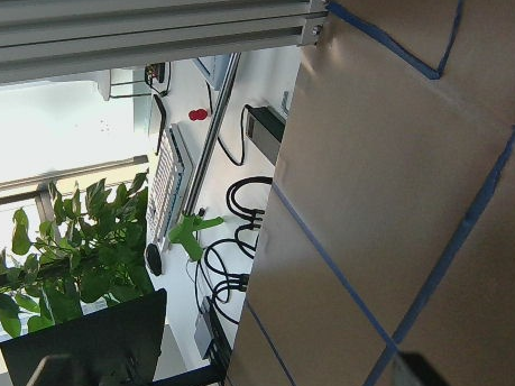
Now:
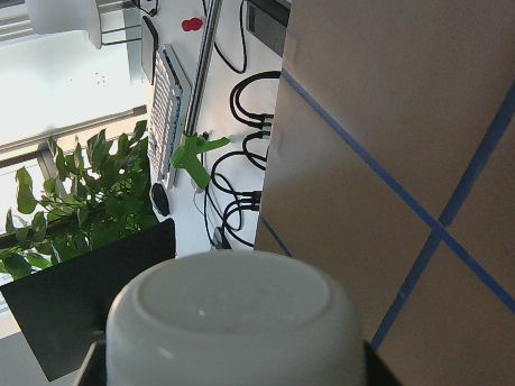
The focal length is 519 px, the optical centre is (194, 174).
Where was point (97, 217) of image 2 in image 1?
[88, 263]
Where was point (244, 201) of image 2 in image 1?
[232, 281]
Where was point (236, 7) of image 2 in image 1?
[238, 110]
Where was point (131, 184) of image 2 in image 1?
[125, 233]
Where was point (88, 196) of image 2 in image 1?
[82, 242]
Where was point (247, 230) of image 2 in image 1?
[234, 307]
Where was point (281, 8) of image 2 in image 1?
[276, 122]
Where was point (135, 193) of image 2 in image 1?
[128, 243]
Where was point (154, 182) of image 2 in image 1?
[149, 242]
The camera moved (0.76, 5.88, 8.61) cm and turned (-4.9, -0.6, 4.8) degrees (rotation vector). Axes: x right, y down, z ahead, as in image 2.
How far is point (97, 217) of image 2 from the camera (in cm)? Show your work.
Match in image 1: (88, 263)
Lens distortion: small
Without the rotation = (88, 263) rotated by (4.9, 0.6, -4.8) degrees = (101, 226)
Shift in y = 226 - 217 = 9 px, too small to triangulate
Depth ~ 288.3 cm
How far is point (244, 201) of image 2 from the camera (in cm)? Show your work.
Match in image 1: (232, 281)
Lens distortion: small
Without the rotation = (232, 281) rotated by (4.9, 0.6, -4.8) degrees = (244, 232)
Shift in y = 232 - 201 = 31 px
Pixels from centre = 232 - 174 = 58 px
Depth = (focal length * move down - pixels from centre * move ahead) / shift = (519 * 5.88 - 58 * 8.61) / 31 = (3051.72 - 499.38) / 31 = 2552.34 / 31 = 82.3 cm
